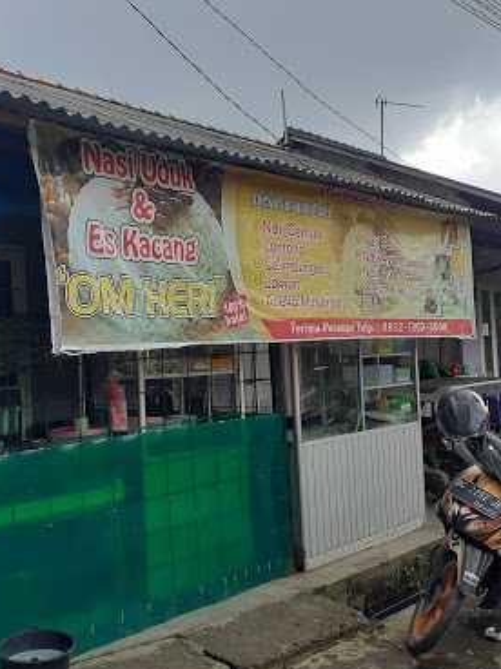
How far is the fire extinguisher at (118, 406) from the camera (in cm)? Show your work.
Endpoints: (114, 371), (119, 434)
Actual size ≈ 40.9 cm
Size in pixels = √((119 - 114)² + (434 - 371)²) = 63 px
Focal length ≈ 750 px
Depth = focal length × actual size / size in pixels = 750 × 40.9 / 63 = 486.9 cm
